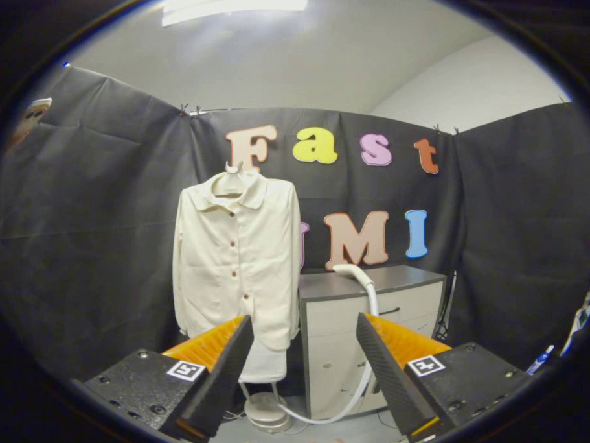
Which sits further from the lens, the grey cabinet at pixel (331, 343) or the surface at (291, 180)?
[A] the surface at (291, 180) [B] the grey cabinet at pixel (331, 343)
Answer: A
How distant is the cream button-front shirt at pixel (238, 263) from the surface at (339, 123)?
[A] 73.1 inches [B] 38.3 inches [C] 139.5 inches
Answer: B
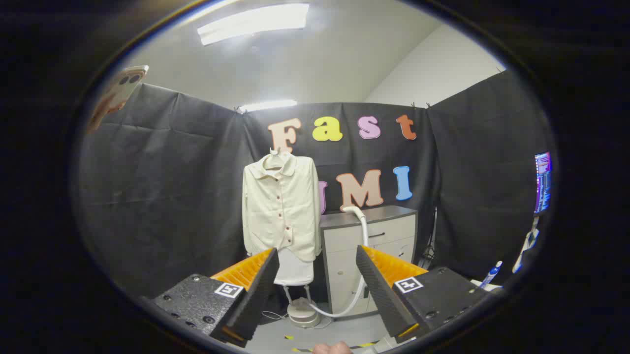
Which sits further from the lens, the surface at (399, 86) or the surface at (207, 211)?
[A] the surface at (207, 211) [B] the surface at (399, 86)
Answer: B
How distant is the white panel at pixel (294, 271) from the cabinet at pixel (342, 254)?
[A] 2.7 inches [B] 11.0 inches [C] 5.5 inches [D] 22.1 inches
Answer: B
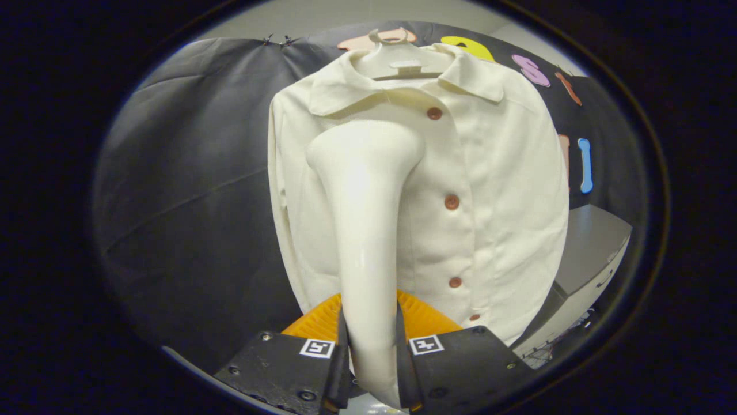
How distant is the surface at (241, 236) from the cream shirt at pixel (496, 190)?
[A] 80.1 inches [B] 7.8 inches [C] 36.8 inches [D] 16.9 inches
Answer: D
